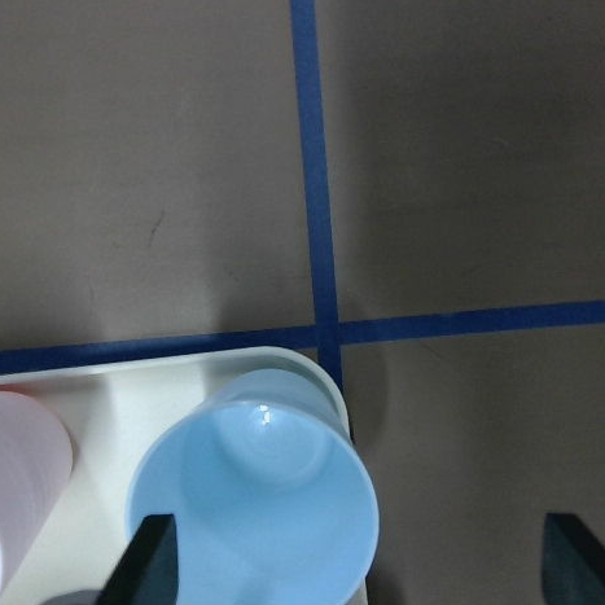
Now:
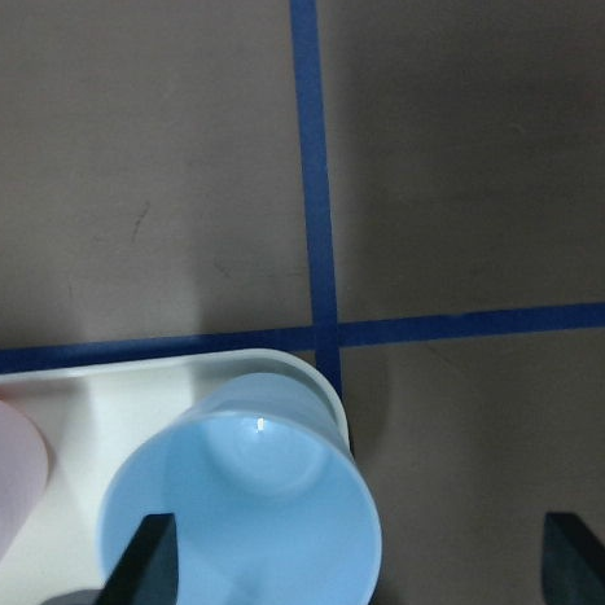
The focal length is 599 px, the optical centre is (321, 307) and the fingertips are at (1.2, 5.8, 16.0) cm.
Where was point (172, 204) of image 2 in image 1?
[185, 213]
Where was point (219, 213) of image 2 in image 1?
[228, 224]
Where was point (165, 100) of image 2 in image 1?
[177, 118]
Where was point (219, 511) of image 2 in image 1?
[232, 497]
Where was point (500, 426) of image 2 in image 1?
[490, 419]
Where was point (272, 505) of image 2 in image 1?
[280, 492]
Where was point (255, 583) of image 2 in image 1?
[266, 562]
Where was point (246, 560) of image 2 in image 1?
[257, 541]
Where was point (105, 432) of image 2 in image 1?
[125, 425]
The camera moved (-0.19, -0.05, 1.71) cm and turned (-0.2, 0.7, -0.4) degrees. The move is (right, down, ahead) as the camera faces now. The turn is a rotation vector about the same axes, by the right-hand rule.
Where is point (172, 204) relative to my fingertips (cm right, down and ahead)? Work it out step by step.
Match in image 1: (185, 213)
Lens distortion: small
With the camera's turn undone = (185, 213) rotated by (0.2, -0.7, 0.4) degrees = (178, 210)
Parallax in x = 178 - 172 = 6 px, too small to triangulate
Depth by eye ≈ 20.8 cm
Right of the camera = (x - centre x) × depth / focal length = (172 - 321) × 20.8 / 599 = -5.2 cm
Down from the camera = (y - centre y) × depth / focal length = (204 - 307) × 20.8 / 599 = -3.6 cm
Offset = (right, down, depth) - fingertips = (-5.2, -3.6, 20.8) - (1.2, 5.8, 16.0) = (-6.4, -9.4, 4.8) cm
Between the fingers? no
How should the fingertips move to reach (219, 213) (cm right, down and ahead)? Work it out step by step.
Match in image 1: (228, 224)
Lens distortion: small
With the camera's turn undone = (228, 224) rotated by (0.2, -0.7, 0.4) degrees = (221, 221)
Parallax in y = 221 - 213 = 8 px, too small to triangulate
Depth by eye ≈ 20.8 cm
Right of the camera = (x - centre x) × depth / focal length = (219 - 321) × 20.8 / 599 = -3.5 cm
Down from the camera = (y - centre y) × depth / focal length = (213 - 307) × 20.8 / 599 = -3.3 cm
Offset = (right, down, depth) - fingertips = (-3.5, -3.3, 20.8) - (1.2, 5.8, 16.0) = (-4.7, -9.1, 4.8) cm
Between the fingers? no
